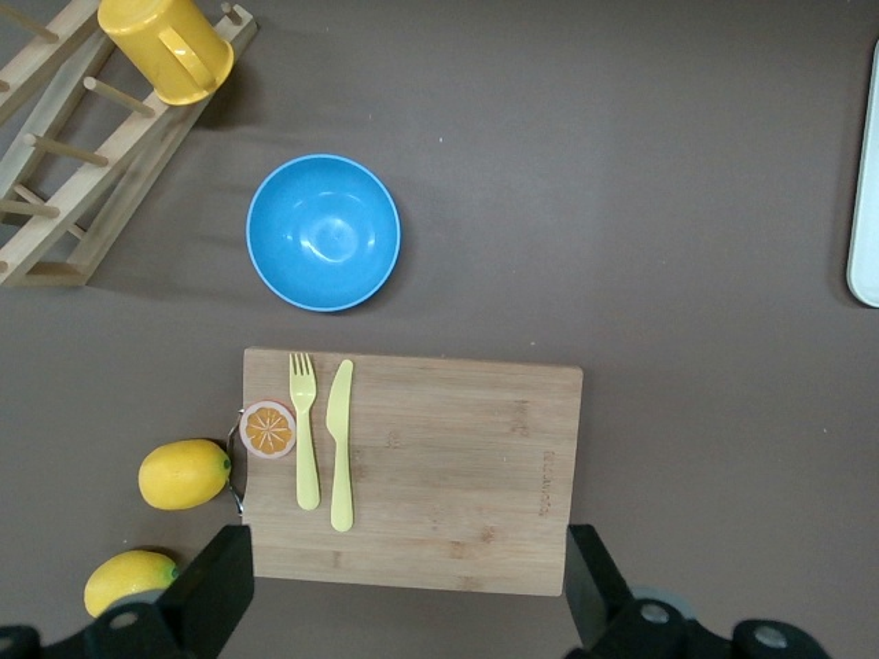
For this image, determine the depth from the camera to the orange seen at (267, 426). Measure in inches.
Estimated at 20.6 in.
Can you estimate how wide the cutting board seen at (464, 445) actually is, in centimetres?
Roughly 32.4 cm.
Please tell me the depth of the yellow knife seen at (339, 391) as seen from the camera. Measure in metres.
0.519 m.
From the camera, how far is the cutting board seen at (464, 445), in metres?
Estimated at 0.525 m.
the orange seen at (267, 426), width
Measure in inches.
2.2 in
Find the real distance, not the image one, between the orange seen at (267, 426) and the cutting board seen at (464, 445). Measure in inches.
Roughly 7.7 in in a straight line.
